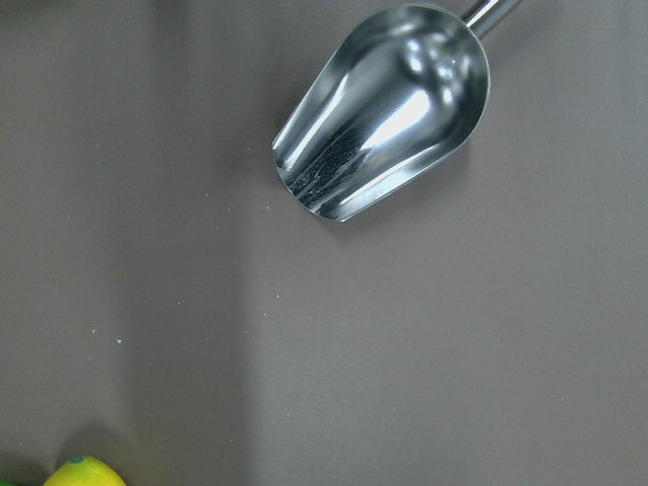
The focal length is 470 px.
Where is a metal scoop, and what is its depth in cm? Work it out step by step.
Location: (399, 96)
Edges: (339, 48), (463, 141)
Size in the image = sqrt((463 - 339)**2 + (141 - 48)**2) = 155 px
True size ~ 9.7 cm
Depth = focal length * true size / size in the image = 470 * 9.7 / 155 = 29.4 cm
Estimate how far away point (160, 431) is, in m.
0.340
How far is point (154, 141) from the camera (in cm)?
32.7
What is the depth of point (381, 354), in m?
0.337
